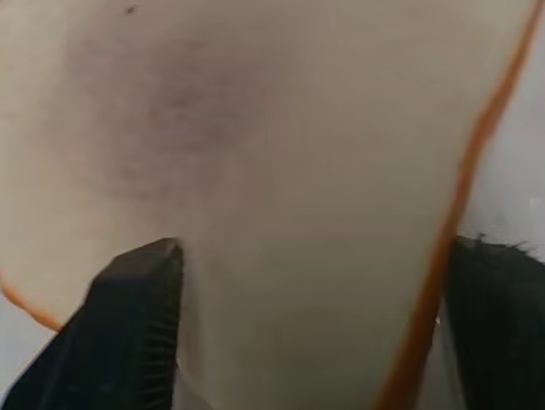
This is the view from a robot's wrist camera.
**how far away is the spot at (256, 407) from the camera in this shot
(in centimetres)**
9.7 cm or so.

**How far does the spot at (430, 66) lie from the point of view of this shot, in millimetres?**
The camera is 109 mm from the spot at (430, 66).

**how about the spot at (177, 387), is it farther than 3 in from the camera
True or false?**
true

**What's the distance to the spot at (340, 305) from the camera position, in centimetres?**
Somewhere near 9.8 cm.

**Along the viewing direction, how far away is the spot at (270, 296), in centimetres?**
About 10.3 cm from the camera.

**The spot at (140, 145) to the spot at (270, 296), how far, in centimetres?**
It's about 4.6 cm.

